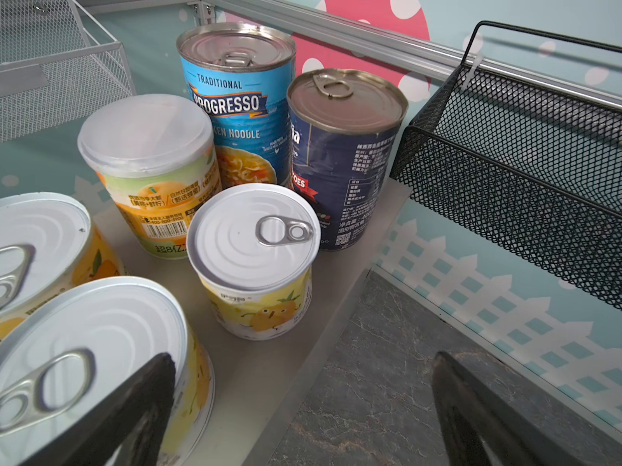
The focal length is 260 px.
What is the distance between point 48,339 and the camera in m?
0.107

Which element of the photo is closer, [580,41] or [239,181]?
[239,181]

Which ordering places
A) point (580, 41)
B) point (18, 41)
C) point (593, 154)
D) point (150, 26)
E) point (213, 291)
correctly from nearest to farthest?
1. point (213, 291)
2. point (580, 41)
3. point (593, 154)
4. point (18, 41)
5. point (150, 26)

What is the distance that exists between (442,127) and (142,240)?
397 mm

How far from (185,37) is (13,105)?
0.286m

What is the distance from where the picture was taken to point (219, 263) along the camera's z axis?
0.448 feet

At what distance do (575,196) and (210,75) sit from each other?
279 mm

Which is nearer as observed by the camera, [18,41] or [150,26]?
[18,41]

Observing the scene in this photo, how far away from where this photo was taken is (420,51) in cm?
34.8

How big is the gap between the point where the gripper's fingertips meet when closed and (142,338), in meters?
0.069

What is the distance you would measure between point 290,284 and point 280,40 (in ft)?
0.585

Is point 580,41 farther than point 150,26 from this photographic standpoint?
No

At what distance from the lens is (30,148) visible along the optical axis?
0.441m

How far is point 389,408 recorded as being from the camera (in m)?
0.473

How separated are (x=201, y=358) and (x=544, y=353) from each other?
652 mm

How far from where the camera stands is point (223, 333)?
17.4 centimetres

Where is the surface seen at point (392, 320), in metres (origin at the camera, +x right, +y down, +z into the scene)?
(0.171, 0.173, 0.570)

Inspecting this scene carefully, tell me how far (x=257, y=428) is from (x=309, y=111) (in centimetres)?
16.8

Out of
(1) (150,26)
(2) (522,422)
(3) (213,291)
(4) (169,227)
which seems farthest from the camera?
(1) (150,26)

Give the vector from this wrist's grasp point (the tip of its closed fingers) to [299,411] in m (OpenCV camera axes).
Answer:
(-0.017, 0.236, 0.358)

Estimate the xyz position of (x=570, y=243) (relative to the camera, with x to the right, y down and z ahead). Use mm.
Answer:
(225, 8, 235)

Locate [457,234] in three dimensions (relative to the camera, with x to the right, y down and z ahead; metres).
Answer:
(0.271, 0.002, 0.498)

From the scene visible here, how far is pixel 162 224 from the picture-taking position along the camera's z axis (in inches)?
6.78

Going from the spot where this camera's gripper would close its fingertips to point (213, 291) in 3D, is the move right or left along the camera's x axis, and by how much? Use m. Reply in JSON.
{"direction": "left", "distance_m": 0.046}

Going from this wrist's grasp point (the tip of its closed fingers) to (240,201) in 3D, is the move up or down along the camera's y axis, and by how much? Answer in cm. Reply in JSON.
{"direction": "up", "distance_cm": 6.5}

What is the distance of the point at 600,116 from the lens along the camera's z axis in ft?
0.925

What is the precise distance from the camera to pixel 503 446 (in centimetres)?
6.4
